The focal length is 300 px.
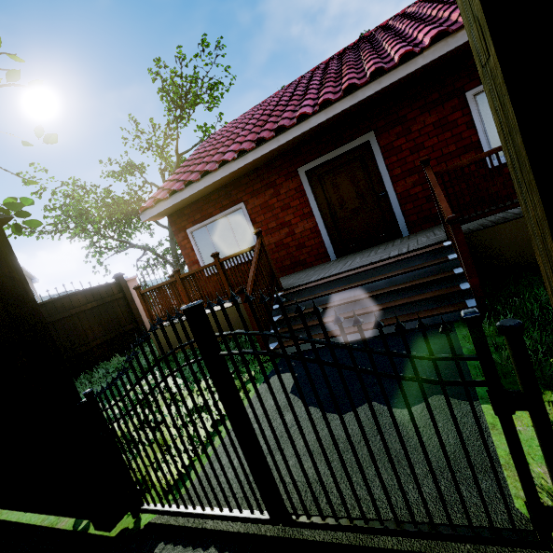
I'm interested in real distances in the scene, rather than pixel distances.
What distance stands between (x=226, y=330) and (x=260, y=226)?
9.13 ft

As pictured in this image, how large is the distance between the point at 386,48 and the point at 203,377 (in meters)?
7.32

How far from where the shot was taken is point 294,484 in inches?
68.1

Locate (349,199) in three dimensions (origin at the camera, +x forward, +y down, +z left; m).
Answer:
(6.50, -1.72, -1.61)

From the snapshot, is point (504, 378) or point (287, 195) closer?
point (504, 378)

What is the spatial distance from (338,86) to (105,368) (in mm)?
8525

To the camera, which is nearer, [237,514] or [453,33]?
[237,514]

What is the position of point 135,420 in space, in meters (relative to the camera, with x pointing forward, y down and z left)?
(4.16, 1.94, 1.91)

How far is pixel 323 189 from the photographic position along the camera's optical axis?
6671 millimetres

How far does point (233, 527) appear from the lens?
2.04m

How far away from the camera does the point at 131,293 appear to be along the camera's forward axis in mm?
9899

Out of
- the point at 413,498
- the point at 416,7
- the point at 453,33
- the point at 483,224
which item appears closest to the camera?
the point at 413,498

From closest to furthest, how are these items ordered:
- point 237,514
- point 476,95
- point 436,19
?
point 237,514 < point 476,95 < point 436,19

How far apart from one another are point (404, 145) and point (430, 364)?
4654 mm

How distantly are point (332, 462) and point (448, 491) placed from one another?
780 millimetres

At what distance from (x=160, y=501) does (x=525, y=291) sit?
4.10 m

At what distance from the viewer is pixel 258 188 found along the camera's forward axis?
724 centimetres

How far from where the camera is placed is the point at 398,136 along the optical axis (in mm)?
5766

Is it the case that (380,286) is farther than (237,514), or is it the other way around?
(380,286)

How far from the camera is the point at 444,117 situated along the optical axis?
5.39 meters

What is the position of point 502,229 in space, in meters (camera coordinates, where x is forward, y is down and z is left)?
(3.84, -0.62, -2.98)

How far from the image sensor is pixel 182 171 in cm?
875

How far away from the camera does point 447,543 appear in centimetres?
146
